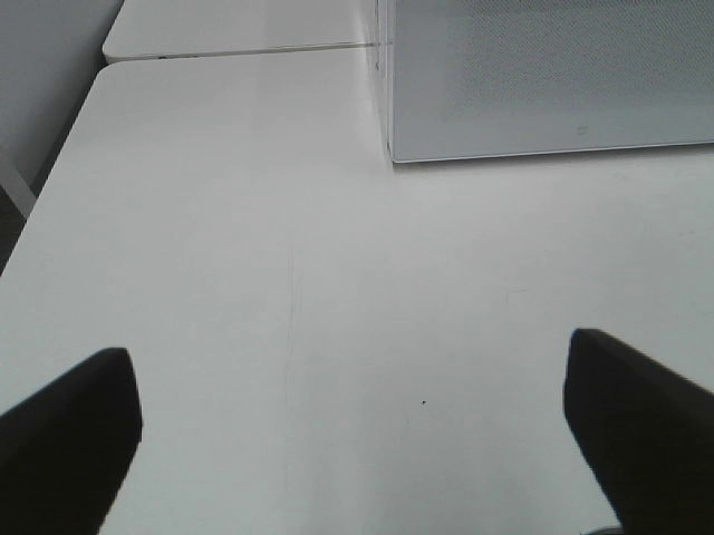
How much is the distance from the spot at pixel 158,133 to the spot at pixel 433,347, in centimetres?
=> Roughly 38.1 centimetres in a straight line.
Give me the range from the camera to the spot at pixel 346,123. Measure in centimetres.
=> Roughly 59.0 centimetres.
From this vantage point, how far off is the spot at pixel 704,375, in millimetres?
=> The spot at pixel 704,375 sits about 381 millimetres away.
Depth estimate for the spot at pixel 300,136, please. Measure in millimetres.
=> Roughly 579 millimetres from the viewpoint.
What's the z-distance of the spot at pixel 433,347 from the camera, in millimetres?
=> It's about 404 millimetres away.
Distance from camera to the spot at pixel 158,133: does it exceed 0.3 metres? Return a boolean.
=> true
